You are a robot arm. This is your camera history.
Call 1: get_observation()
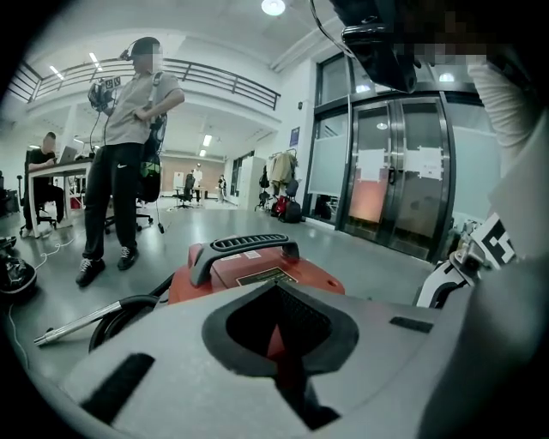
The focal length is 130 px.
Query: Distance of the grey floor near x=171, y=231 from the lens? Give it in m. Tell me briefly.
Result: Approximately 1.23m.
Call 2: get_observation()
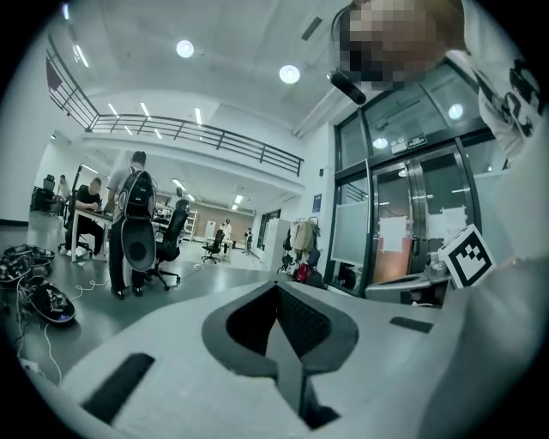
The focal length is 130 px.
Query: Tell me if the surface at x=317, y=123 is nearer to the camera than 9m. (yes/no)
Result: yes
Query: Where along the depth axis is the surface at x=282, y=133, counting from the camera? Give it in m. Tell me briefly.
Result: Approximately 4.13m.
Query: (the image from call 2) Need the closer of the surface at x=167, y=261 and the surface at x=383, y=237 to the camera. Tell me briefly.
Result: The surface at x=383, y=237 is closer to the camera.
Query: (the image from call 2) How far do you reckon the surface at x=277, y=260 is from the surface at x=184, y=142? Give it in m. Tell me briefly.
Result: They're about 4.10m apart.
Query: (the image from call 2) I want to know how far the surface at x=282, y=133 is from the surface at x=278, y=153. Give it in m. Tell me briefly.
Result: Best guess: 0.94m.
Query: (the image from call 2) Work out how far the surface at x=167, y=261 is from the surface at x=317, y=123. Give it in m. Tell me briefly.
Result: About 5.56m.
